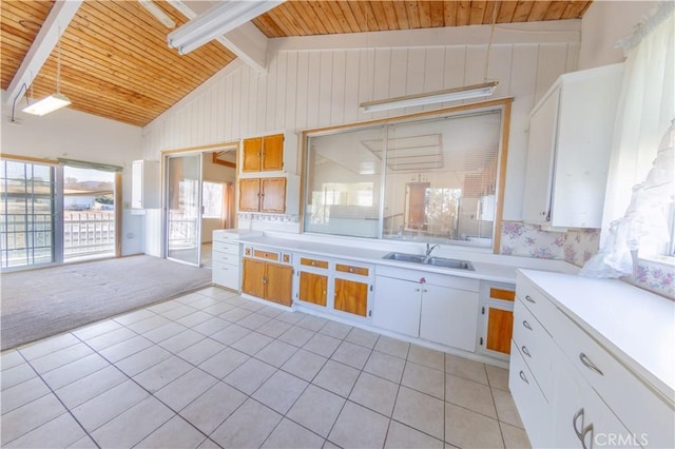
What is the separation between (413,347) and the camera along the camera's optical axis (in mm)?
2426

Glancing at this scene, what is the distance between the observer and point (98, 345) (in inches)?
88.8

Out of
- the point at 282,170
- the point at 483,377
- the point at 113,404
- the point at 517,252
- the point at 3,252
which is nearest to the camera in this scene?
the point at 113,404

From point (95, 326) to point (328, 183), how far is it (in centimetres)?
315

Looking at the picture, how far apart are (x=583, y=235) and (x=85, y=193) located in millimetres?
8076

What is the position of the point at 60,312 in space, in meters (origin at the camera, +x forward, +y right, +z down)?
(2.82, -3.24, 1.03)

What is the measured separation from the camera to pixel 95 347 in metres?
2.22

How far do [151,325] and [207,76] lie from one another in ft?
14.4

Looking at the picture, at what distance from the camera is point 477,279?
218 cm

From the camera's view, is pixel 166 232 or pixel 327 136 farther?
pixel 166 232

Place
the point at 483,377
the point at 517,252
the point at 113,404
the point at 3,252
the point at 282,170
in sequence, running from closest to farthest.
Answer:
the point at 113,404, the point at 483,377, the point at 517,252, the point at 282,170, the point at 3,252

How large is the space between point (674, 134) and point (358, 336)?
2607 millimetres

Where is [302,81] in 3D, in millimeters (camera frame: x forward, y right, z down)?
(3586, -525, -2125)

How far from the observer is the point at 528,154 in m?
2.27

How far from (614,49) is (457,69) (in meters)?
1.23

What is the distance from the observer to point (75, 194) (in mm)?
4984

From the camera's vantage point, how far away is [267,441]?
4.67 feet

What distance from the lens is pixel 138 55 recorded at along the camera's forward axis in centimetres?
384

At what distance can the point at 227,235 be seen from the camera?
373cm

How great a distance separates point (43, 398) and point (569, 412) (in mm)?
3083

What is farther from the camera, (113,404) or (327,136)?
(327,136)

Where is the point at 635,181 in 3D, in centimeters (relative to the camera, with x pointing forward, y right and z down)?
(143, 176, -25)

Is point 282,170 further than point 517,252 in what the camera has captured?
Yes
